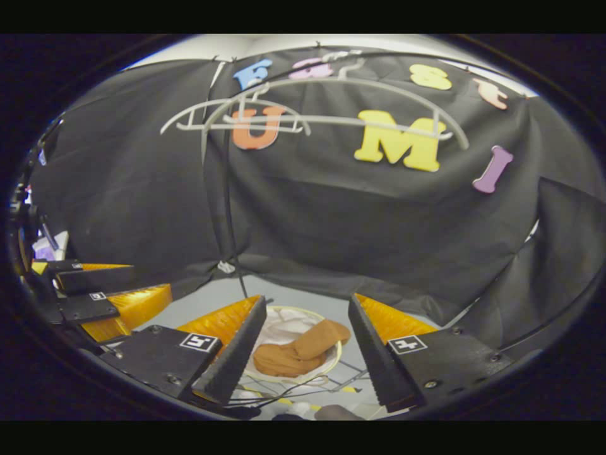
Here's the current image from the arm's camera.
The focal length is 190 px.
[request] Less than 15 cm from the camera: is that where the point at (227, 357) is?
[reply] Yep.
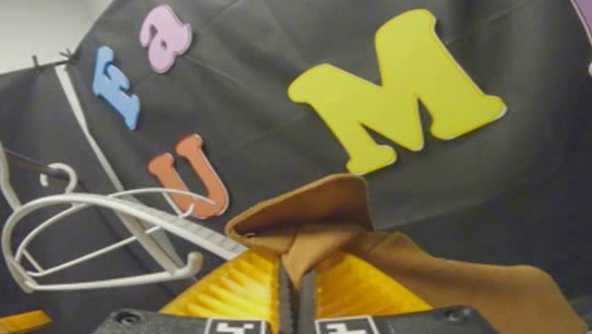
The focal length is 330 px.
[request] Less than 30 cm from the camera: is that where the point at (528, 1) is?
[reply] Nope.
